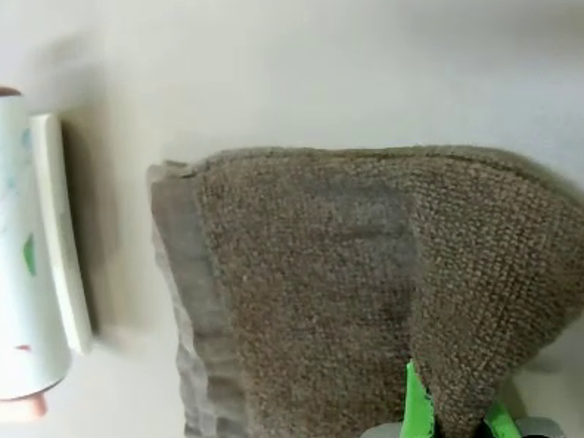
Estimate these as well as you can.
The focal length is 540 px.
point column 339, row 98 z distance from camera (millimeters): 150
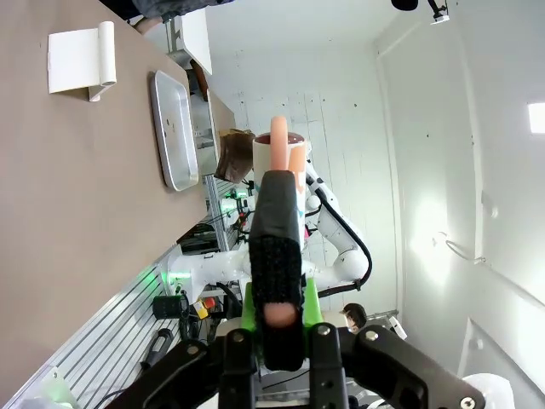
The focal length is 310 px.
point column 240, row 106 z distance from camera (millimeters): 3979
